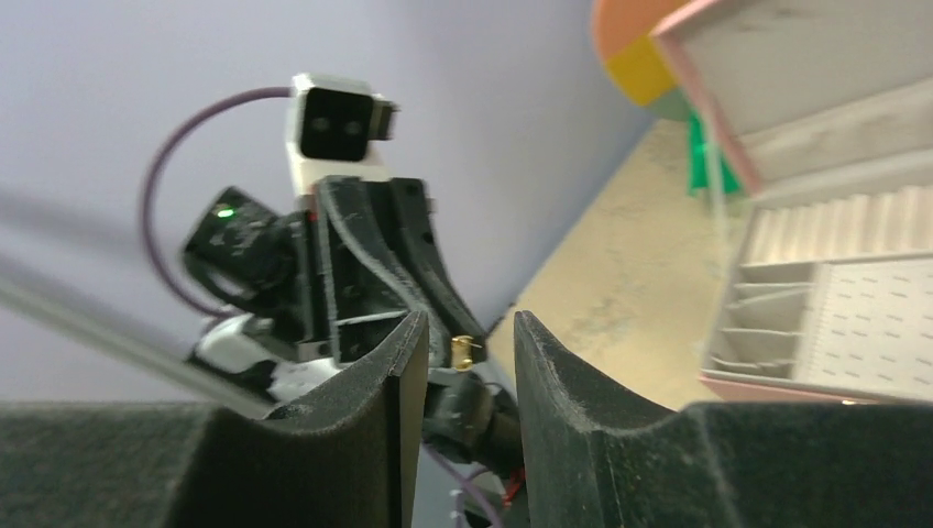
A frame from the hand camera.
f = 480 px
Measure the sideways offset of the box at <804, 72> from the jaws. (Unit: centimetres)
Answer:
23.4 cm to the right
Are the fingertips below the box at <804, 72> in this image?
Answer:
yes
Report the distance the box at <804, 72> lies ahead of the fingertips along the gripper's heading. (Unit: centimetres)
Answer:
23.7 cm
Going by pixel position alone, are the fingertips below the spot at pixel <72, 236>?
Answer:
yes
